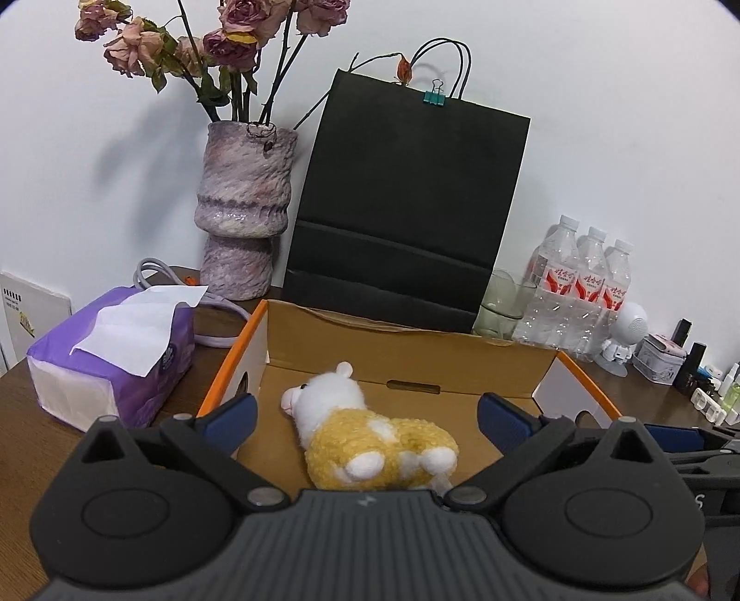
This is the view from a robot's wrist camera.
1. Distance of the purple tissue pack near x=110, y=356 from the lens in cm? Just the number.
18.1
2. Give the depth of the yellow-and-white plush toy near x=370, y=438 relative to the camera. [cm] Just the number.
19.9
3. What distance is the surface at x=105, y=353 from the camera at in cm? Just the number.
18.0
